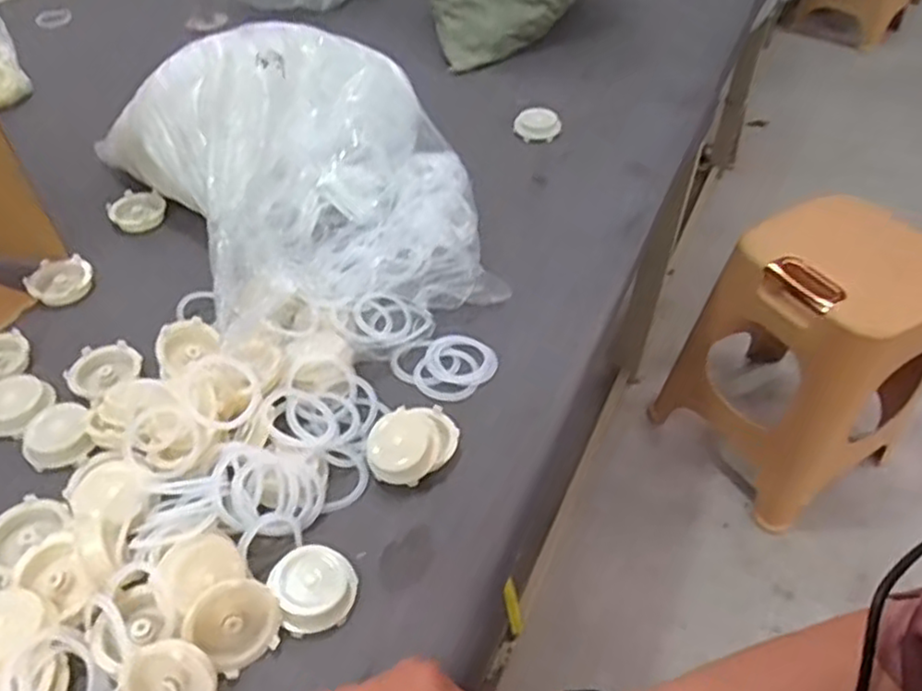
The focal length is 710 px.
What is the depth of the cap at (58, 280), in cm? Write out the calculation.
Edge pixels: (22, 281), (92, 281)
Real span ~ 6.9 cm
Span in the image = 92 - 22 = 70 px
Depth = focal length * real span / span in the image = 710 * 6.9 / 70 = 70.0 cm
